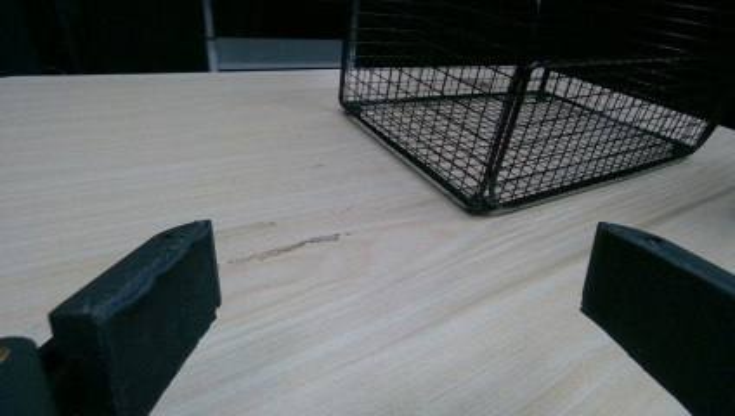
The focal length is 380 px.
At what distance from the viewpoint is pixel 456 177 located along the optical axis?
0.948 ft

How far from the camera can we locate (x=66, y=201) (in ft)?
0.729

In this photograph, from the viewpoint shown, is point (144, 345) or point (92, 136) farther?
point (92, 136)

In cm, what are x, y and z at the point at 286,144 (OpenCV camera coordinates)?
(-6.8, -5.4, 31.9)

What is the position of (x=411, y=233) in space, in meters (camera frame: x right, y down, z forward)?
(0.027, 0.015, 0.232)

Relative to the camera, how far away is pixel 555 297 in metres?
0.197

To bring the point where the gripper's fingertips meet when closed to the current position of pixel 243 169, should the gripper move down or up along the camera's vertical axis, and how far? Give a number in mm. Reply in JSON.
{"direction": "up", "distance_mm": 36}

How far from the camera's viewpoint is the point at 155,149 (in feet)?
0.944

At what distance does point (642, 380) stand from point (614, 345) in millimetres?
17

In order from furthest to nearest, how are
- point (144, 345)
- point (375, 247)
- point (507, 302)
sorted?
point (375, 247)
point (507, 302)
point (144, 345)

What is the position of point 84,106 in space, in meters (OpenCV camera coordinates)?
(-0.261, -0.094, 0.343)

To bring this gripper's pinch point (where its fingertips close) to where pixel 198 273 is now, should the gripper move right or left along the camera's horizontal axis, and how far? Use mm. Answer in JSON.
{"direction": "left", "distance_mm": 44}

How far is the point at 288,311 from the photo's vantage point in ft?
0.561

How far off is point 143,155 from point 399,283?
0.713 feet

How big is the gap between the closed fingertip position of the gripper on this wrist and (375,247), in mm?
104

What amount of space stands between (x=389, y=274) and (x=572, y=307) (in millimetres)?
95

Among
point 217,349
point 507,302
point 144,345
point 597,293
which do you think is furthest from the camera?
point 507,302

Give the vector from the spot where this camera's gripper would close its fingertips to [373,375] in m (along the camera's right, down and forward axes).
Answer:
(-0.007, 0.059, 0.035)

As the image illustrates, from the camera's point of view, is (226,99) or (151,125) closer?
(151,125)

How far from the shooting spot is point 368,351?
158mm

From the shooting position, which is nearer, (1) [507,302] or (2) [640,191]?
(1) [507,302]

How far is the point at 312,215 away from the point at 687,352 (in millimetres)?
193

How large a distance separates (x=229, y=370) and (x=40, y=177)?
203 mm

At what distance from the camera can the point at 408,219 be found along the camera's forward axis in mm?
243

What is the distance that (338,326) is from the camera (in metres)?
0.167

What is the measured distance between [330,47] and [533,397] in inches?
61.96

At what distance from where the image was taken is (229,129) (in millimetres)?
334
